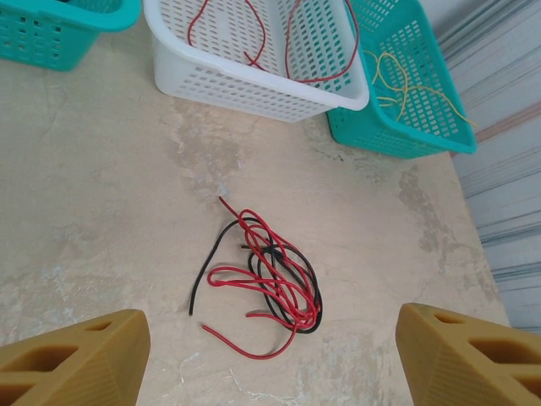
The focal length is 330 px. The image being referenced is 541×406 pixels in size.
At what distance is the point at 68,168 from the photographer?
0.921 ft

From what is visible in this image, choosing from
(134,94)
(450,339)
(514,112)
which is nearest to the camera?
(450,339)

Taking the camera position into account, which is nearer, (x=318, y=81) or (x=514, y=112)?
(x=318, y=81)

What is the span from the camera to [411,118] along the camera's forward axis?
0.614m

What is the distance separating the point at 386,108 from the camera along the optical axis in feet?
2.046

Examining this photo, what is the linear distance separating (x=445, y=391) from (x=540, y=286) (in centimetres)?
75.4

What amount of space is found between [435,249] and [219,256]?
1.324 feet

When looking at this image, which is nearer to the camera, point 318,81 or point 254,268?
point 254,268

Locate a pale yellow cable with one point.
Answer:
[397, 85]

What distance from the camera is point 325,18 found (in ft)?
1.474

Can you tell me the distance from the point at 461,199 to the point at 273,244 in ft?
1.666

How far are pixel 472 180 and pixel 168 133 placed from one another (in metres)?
0.698

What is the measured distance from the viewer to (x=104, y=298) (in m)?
0.262

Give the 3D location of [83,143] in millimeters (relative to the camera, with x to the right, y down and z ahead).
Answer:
(-166, -52, 295)

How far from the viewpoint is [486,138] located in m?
0.728

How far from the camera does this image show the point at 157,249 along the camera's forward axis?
0.300m

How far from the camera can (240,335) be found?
31.4 cm

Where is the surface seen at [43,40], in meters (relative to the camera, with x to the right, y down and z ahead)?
(-0.172, -0.124, 0.251)
